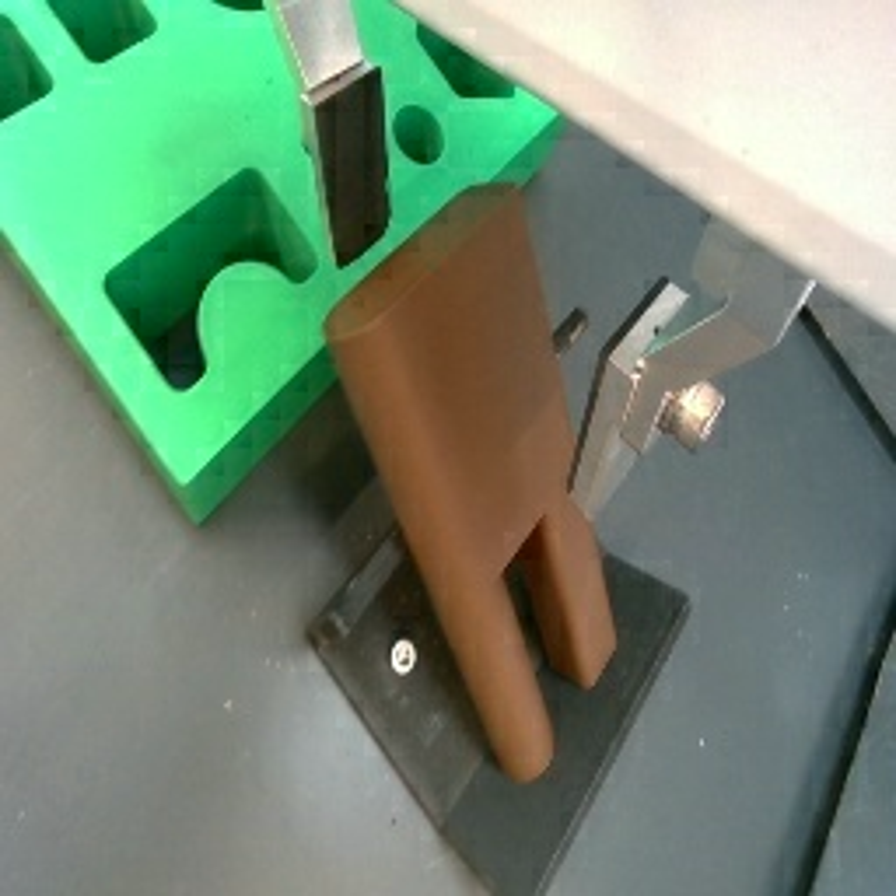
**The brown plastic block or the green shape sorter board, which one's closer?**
the brown plastic block

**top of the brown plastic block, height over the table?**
0.114 m

